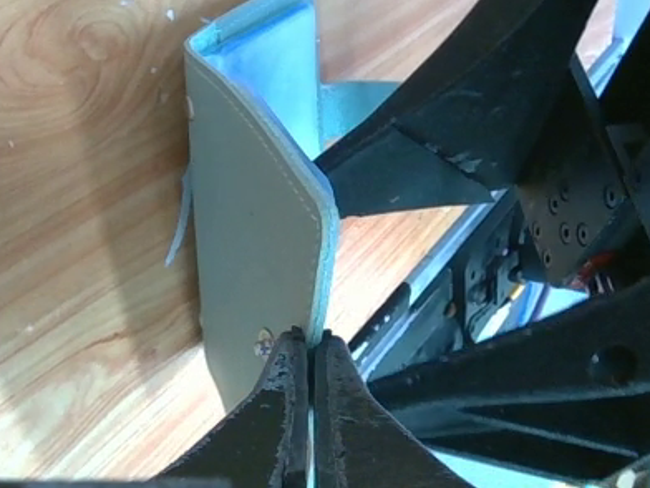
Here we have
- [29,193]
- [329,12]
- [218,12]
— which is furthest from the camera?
[329,12]

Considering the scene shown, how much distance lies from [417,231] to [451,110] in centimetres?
18.5

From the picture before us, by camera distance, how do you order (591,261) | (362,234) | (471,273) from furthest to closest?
(471,273) > (362,234) > (591,261)

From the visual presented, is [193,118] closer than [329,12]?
Yes

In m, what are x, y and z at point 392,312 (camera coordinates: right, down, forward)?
(0.034, 0.035, 0.365)

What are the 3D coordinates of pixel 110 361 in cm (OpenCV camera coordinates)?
(-6.2, 3.4, 20.4)

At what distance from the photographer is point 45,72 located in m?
0.168

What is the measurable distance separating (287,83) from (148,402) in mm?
113

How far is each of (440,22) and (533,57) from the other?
0.176 m

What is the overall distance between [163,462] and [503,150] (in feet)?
0.481

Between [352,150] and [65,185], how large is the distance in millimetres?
74

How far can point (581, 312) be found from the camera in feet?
0.465

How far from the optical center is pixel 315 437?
3.67 inches

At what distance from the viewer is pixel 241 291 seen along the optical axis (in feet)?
0.598

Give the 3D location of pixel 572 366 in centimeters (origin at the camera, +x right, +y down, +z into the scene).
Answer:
(4.9, 2.4, 14.0)

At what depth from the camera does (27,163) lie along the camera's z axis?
0.169 m

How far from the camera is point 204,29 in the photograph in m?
0.207

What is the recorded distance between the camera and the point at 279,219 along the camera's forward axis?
0.485 ft

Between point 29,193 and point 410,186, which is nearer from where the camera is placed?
point 29,193

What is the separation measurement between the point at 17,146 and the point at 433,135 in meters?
0.104

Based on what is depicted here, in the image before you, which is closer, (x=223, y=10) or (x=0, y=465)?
(x=0, y=465)

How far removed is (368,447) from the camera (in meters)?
0.087

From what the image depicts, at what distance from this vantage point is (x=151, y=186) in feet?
0.674
